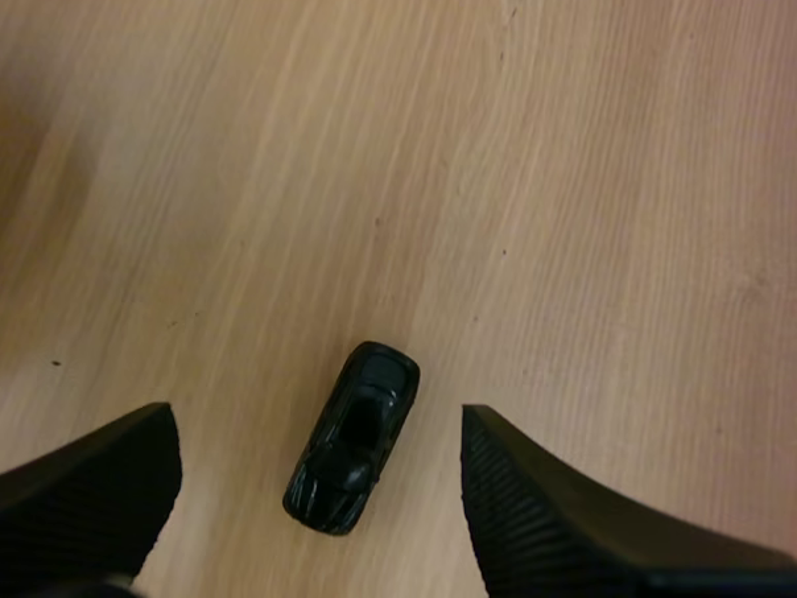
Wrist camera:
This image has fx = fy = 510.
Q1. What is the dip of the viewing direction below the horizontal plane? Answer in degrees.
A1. 79

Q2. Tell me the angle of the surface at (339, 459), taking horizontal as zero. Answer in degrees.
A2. 10

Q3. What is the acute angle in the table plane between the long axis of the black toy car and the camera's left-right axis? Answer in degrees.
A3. 65

